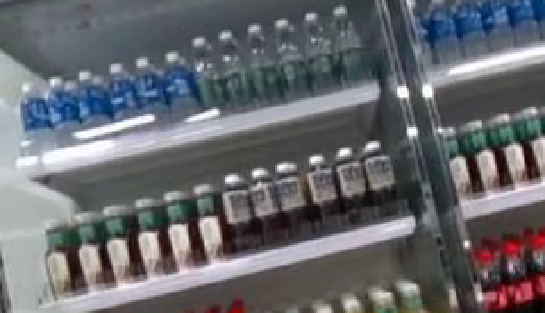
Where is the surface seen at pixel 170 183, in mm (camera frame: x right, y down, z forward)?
(-283, 80, 1719)

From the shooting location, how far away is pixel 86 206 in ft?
5.65

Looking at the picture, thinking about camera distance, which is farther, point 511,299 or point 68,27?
point 68,27

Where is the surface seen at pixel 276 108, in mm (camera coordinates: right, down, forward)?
(14, -115, 1479)

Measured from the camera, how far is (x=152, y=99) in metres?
1.50

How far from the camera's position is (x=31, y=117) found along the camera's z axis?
151.6 cm

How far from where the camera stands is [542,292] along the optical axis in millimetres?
1318

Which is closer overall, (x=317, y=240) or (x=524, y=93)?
(x=317, y=240)

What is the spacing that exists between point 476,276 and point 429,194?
20.8 cm

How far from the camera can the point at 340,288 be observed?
162.9 cm

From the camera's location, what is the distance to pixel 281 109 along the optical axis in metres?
1.48

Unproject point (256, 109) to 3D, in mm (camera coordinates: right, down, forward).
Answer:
(-34, -110, 1484)

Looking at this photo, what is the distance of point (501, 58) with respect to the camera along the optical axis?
4.799ft

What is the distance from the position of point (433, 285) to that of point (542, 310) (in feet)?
0.94

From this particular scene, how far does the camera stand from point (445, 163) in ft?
4.19

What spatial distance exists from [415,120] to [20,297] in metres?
0.97

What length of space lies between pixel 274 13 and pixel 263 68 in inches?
10.45

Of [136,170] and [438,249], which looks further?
[136,170]

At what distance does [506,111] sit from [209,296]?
996 mm

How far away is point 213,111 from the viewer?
1.52 meters

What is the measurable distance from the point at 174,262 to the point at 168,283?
0.07 m
